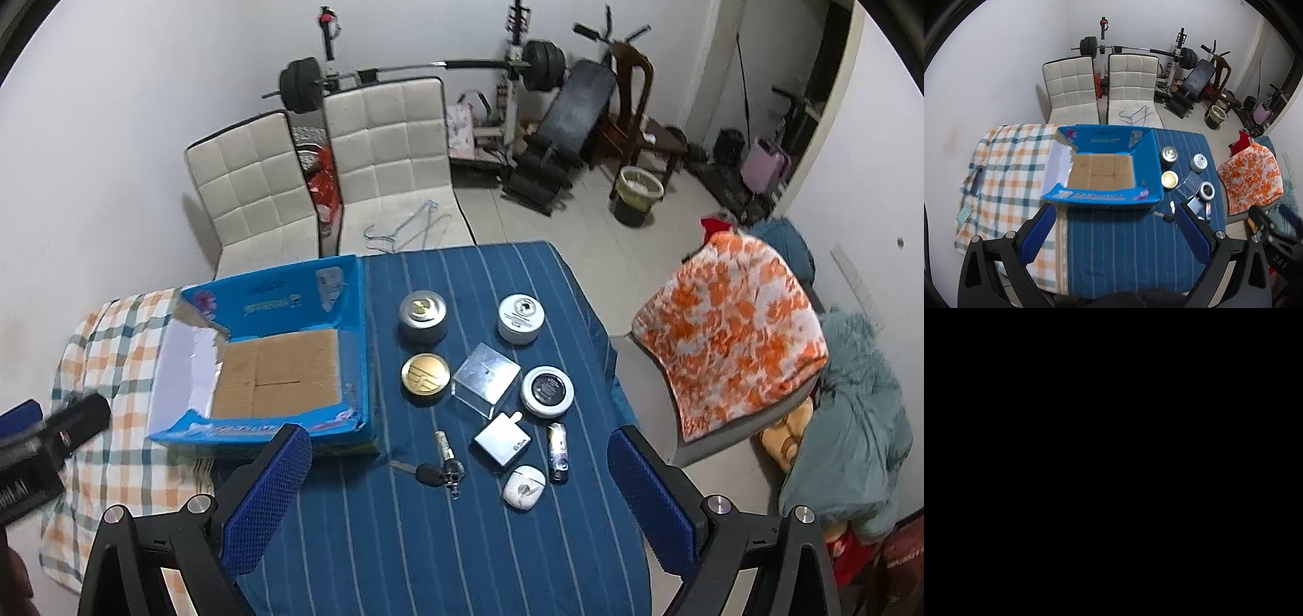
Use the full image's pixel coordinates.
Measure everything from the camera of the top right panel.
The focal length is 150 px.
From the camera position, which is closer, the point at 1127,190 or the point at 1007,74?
the point at 1127,190

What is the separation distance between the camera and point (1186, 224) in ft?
0.305

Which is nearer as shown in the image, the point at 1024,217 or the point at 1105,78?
the point at 1024,217

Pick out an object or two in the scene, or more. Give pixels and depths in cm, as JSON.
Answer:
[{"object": "box", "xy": [1102, 166], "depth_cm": 52.5}, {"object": "counter", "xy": [1114, 248], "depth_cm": 38.6}]

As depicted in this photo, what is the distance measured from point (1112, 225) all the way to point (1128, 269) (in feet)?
0.506

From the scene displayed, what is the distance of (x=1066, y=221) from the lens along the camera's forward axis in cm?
42.4

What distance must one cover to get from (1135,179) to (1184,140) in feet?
1.031

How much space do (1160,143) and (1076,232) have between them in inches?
18.29

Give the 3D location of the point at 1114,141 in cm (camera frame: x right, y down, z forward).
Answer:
(0.1, -7.1, 51.4)

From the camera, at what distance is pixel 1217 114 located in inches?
57.31

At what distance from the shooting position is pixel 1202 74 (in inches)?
54.33

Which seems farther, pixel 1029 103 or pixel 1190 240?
pixel 1029 103

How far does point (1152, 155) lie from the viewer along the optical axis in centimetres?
44.1

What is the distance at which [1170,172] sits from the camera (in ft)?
1.623

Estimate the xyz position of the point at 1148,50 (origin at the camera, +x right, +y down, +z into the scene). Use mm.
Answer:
(431, -1401, 1403)

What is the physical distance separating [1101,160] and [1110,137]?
0.092 m

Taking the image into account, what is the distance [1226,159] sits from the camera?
141.5cm

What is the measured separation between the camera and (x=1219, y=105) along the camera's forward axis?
195.3 cm
